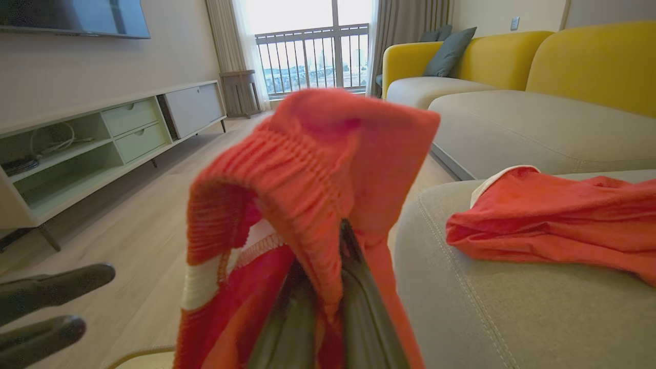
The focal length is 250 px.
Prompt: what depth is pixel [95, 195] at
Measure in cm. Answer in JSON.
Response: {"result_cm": 155}

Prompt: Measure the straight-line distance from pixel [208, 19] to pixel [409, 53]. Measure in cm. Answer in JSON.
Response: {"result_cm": 247}

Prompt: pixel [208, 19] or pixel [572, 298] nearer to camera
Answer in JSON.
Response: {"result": "pixel [572, 298]"}

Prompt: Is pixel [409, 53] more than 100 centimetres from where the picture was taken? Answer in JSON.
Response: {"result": true}

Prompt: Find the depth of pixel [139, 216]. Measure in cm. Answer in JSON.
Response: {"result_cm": 127}

